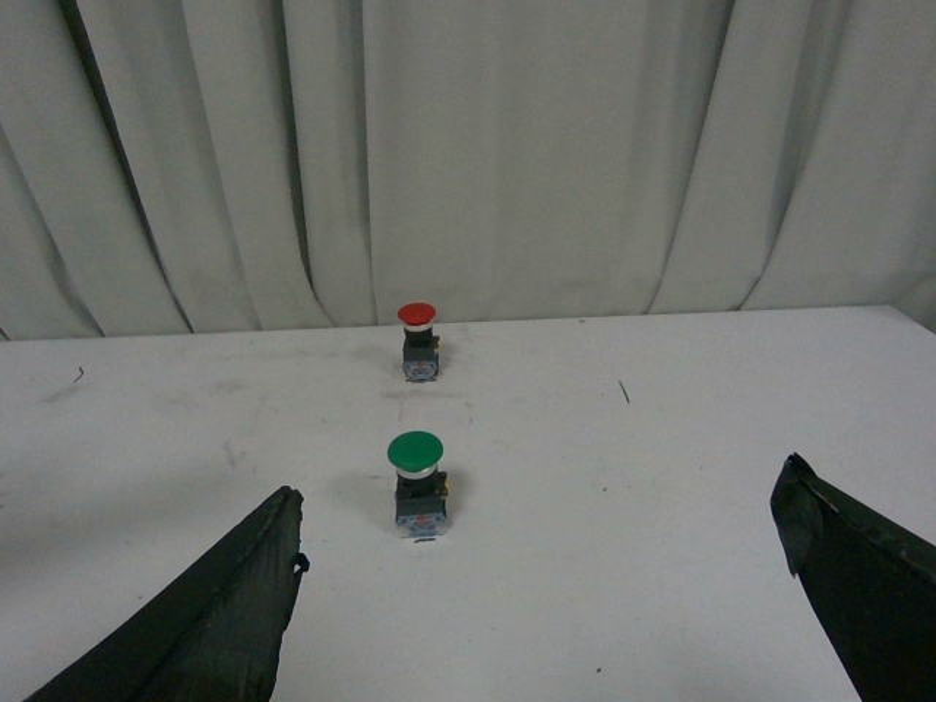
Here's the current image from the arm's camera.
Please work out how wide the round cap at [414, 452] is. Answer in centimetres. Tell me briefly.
Side to side, the width of the round cap at [414, 452] is about 3.5 centimeters.
